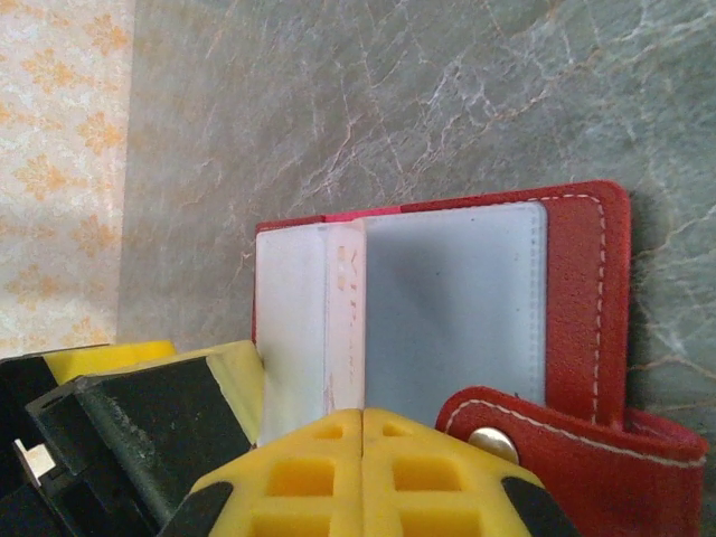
Is the gap between the camera and the spot at pixel x=668, y=313 smaller than 4.1 centimeters? Write 1 for yes and 0 for no.
0
What is the depth value of the spot at pixel x=689, y=36? Use cm. Reply in plain English.
It's 7.4 centimeters away.
Estimate the distance between the camera and the spot at pixel x=27, y=464. Use cm. Reply in plain English.
The camera is 14.2 centimeters from the spot at pixel x=27, y=464.
